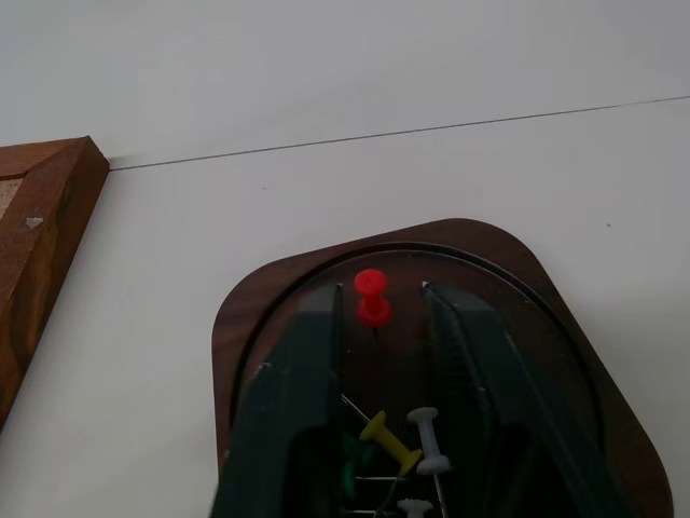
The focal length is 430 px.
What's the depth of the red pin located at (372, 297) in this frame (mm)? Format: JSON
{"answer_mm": 103}
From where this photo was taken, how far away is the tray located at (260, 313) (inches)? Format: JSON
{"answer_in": 5}
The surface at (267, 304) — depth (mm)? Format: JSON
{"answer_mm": 128}
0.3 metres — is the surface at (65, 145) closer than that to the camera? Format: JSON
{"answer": true}
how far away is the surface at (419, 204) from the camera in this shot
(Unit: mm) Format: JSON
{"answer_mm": 165}
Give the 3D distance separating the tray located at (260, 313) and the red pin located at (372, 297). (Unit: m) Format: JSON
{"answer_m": 0.04}
